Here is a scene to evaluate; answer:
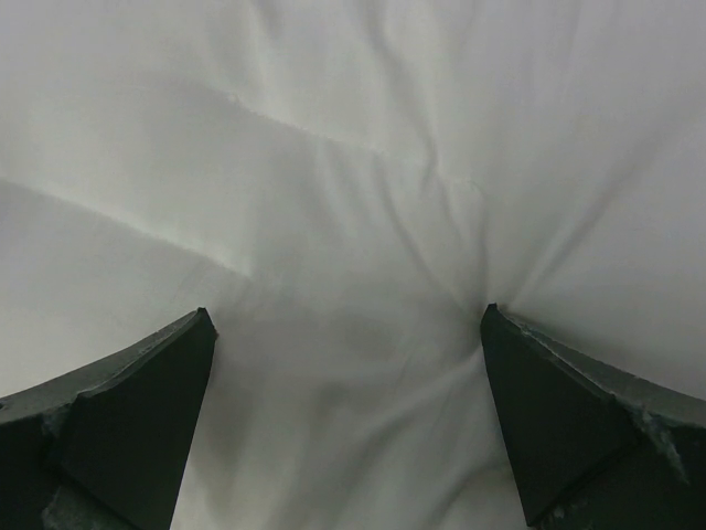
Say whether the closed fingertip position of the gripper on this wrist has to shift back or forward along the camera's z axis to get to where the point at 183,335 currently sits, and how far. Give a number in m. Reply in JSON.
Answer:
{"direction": "back", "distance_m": 0.027}

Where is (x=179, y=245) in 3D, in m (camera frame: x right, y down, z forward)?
(-0.057, -0.006, 0.156)

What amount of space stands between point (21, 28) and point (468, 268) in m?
0.196

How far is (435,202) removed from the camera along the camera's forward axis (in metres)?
0.135

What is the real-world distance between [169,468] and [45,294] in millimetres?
95

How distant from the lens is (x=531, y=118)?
0.129m

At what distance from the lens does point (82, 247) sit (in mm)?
167

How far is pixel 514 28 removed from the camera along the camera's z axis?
5.29 inches

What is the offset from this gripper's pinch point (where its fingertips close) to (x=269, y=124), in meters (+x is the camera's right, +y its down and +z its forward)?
(-0.024, -0.062, 0.001)

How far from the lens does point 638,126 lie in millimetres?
120

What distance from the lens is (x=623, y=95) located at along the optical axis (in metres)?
0.122

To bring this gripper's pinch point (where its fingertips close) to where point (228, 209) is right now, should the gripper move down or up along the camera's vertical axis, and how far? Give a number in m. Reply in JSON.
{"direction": "up", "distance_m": 0.035}

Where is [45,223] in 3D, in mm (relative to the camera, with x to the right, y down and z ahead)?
(-113, -15, 173)

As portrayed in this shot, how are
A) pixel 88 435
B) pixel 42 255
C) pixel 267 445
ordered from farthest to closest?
pixel 42 255 → pixel 267 445 → pixel 88 435

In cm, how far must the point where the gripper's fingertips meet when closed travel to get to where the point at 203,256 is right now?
5.0

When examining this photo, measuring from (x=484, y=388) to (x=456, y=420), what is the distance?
0.039ft

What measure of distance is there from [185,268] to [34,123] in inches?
3.59

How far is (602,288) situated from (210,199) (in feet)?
0.386

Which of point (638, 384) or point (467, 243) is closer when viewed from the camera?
point (638, 384)

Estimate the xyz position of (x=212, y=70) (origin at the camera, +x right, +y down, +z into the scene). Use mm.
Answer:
(-47, -65, 159)

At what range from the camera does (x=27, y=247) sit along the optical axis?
0.572ft

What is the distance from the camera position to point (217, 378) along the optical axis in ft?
0.482

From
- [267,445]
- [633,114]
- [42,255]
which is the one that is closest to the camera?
[633,114]

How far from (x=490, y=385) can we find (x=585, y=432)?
0.169ft

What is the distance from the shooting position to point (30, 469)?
0.064 metres

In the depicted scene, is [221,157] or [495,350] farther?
[221,157]
